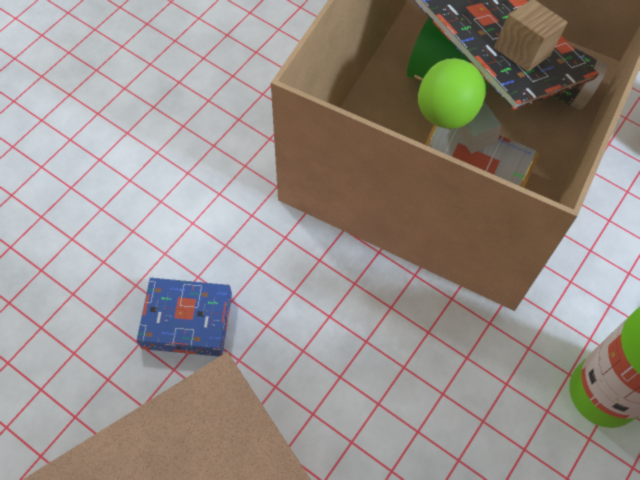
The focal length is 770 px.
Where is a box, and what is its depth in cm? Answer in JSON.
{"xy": [185, 317], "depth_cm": 81.3}
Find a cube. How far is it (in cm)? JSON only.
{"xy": [530, 34], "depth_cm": 77.8}
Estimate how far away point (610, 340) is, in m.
0.71
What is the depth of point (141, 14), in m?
1.04
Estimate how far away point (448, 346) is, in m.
0.83
